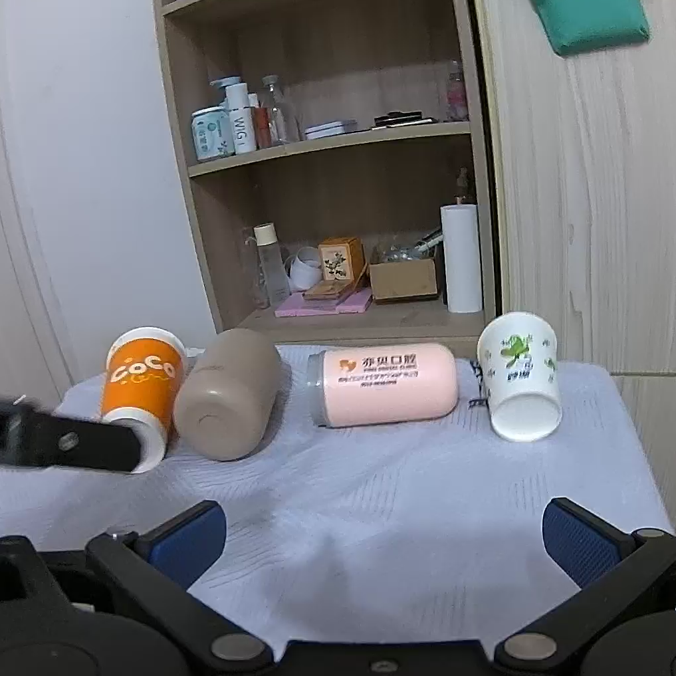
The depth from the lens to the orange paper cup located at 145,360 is 411 mm.
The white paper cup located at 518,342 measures 54 mm across.
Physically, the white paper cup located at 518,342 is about 101 mm in length.
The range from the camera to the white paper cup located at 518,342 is 360 mm.
